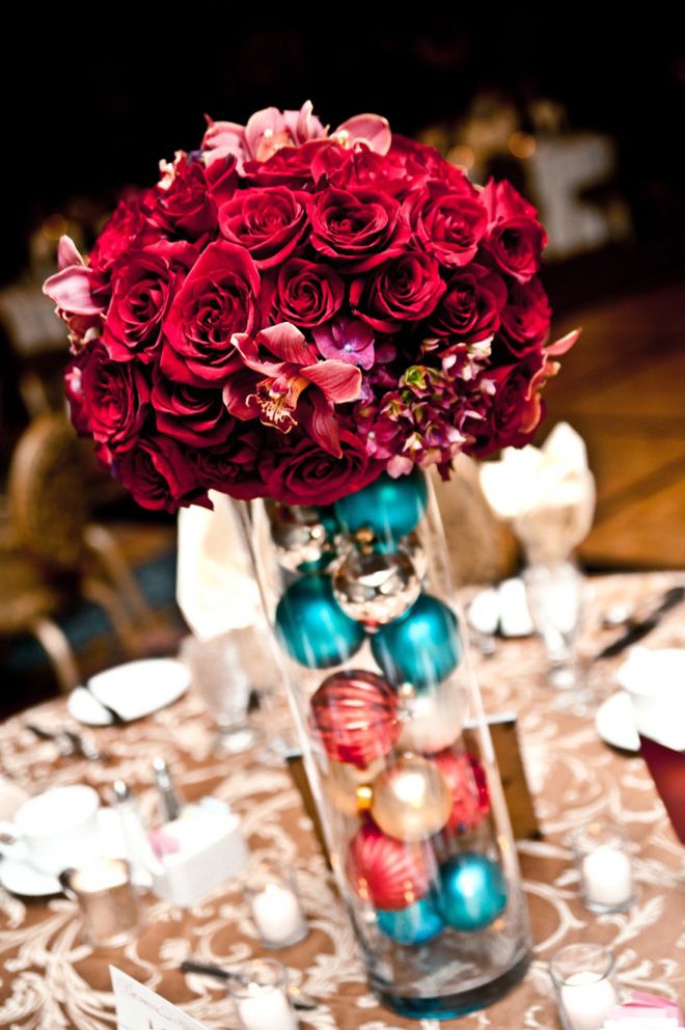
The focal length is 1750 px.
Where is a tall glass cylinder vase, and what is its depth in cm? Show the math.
Position in the image: (396, 743)
Endpoints: (338, 503), (459, 1013)
Size in the image = √((459 − 338)² + (1013 − 503)²) = 524 px
Real size ≈ 43.2 cm
Depth = focal length × real size / size in the image = 1750 × 43.2 / 524 = 144.3 cm
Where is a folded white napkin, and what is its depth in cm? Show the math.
Position in the image: (214, 570)
Endpoints: (210, 491), (220, 633)
Size in the image = √((220 − 210)² + (633 − 491)²) = 142 px
Real size ≈ 15.5 cm
Depth = focal length × real size / size in the image = 1750 × 15.5 / 142 = 191.0 cm
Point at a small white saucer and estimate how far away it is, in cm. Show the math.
Position in the image: (130, 690)
Endpoints: (69, 710), (189, 672)
Size in the image = √((189 − 69)² + (710 − 672)²) = 126 px
Real size ≈ 16.2 cm
Depth = focal length × real size / size in the image = 1750 × 16.2 / 126 = 225.0 cm
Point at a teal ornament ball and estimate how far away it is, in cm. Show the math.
Position in the image: (419, 645)
Endpoints: (387, 679), (451, 611)
Size in the image = √((451 − 387)² + (679 − 611)²) = 93 px
Real size ≈ 7.6 cm
Depth = focal length × real size / size in the image = 1750 × 7.6 / 93 = 143.0 cm
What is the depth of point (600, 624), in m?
2.127
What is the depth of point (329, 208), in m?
1.327
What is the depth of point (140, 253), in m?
1.353
